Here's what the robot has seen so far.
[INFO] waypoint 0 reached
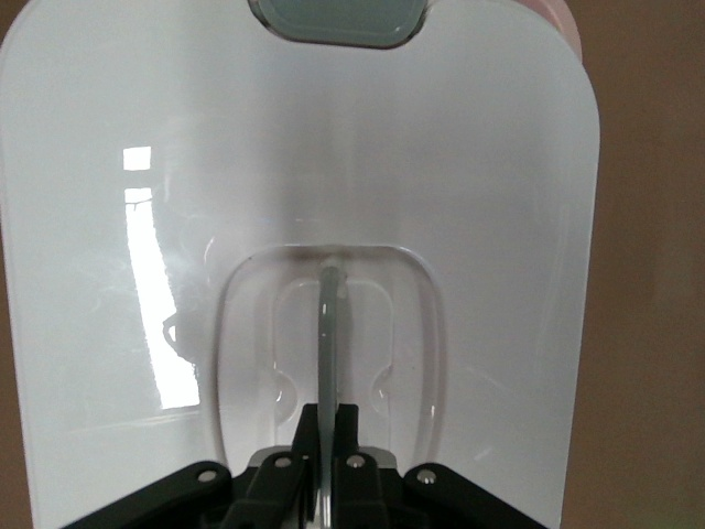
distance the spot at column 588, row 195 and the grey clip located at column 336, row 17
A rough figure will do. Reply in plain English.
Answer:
I'd say 161mm.
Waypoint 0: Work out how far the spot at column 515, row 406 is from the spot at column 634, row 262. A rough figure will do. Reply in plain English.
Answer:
It comes to 249mm.
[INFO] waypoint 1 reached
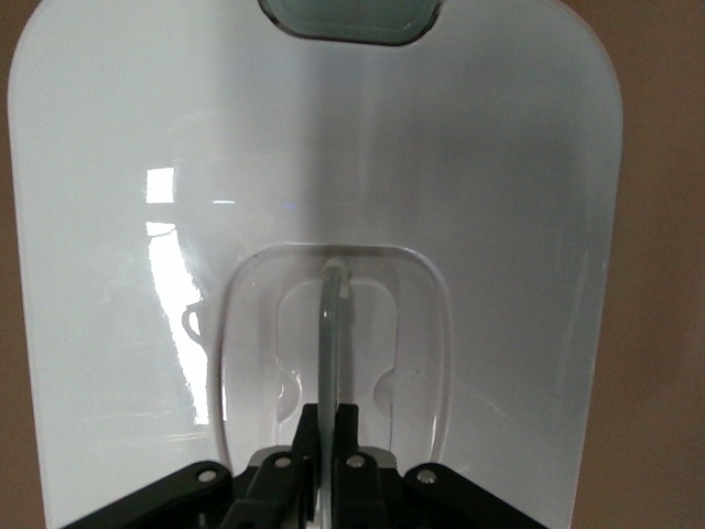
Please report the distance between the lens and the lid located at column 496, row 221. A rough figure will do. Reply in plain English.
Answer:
Looks like 240mm.
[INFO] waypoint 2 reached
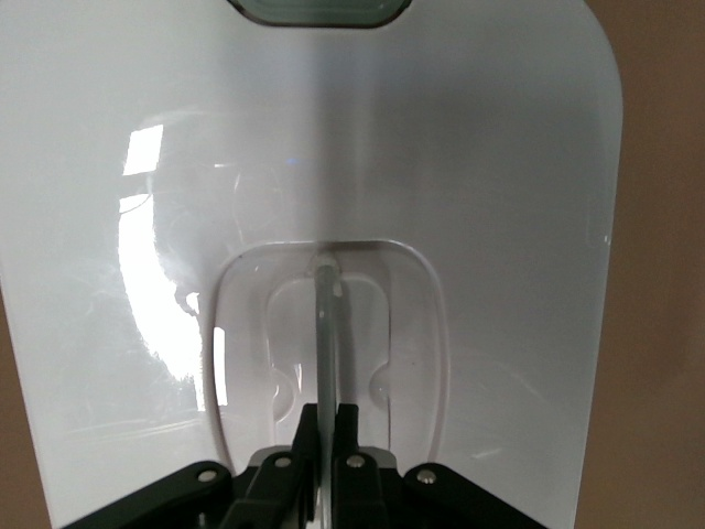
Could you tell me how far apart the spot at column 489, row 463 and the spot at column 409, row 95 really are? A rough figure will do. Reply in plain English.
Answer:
Around 199mm.
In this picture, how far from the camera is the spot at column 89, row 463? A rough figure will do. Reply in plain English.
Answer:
About 206mm.
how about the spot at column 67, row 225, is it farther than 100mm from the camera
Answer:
Yes
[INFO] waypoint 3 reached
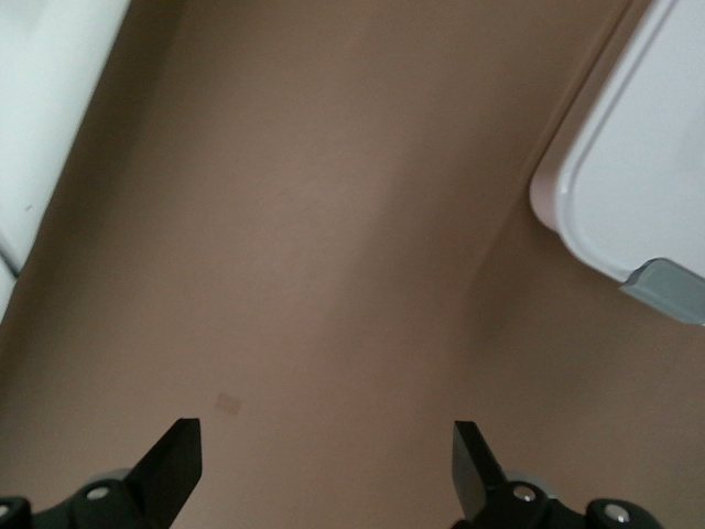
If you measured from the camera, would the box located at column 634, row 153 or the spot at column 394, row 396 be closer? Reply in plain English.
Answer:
The box located at column 634, row 153 is closer.
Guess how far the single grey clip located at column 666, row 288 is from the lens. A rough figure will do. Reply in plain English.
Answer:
The camera is 321mm from the single grey clip located at column 666, row 288.
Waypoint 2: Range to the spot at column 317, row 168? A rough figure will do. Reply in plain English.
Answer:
194mm or so.
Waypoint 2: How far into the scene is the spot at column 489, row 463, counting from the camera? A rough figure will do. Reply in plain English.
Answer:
About 238mm from the camera.
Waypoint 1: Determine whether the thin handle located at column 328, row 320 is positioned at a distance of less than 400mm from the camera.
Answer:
Yes
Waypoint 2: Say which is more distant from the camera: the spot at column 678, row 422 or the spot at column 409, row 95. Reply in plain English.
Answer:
The spot at column 678, row 422, it's more distant.
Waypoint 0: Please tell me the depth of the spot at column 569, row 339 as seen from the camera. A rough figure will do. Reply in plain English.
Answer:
Its depth is about 244mm.
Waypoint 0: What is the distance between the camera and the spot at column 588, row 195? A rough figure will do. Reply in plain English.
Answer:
Approximately 234mm.
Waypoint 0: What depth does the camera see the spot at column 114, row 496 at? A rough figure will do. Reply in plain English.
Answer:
The spot at column 114, row 496 sits about 208mm away.
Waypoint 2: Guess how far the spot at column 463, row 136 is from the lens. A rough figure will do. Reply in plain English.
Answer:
Roughly 199mm from the viewpoint.
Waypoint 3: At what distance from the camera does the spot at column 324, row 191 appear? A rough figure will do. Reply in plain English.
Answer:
Estimated at 454mm.
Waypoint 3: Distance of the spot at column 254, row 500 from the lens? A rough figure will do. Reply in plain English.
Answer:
527mm from the camera.
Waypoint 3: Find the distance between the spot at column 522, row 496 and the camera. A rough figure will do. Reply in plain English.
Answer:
Roughly 103mm.
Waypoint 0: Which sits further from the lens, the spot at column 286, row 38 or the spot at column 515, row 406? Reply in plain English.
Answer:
Looks like the spot at column 515, row 406.
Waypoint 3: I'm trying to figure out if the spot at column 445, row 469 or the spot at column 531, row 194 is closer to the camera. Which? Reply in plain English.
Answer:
That's the spot at column 531, row 194.
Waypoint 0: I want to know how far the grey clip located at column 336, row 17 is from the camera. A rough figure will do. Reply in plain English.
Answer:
Depth: 185mm.
